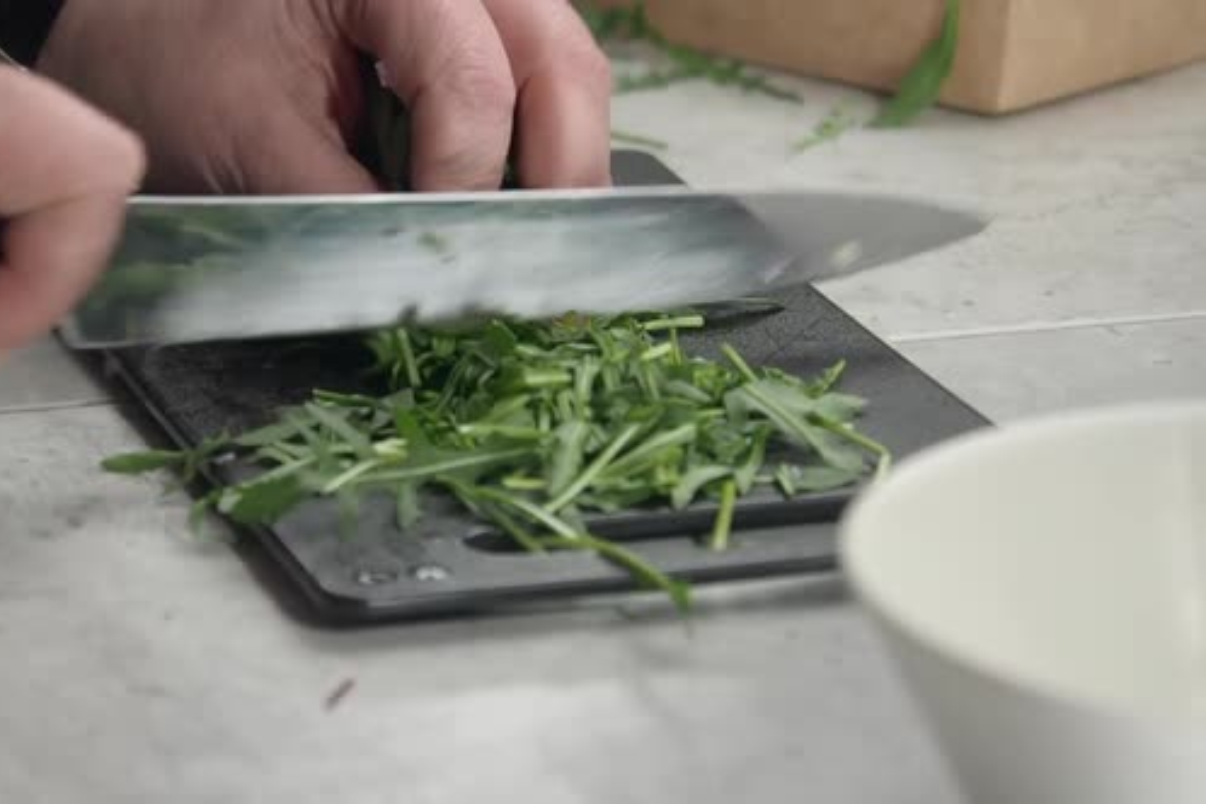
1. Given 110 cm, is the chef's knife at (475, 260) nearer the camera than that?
yes
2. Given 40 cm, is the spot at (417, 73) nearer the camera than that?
no
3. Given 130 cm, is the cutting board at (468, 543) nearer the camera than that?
yes
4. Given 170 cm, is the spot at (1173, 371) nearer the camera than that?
yes
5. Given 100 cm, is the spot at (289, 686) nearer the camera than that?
yes
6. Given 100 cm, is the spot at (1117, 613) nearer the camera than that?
yes
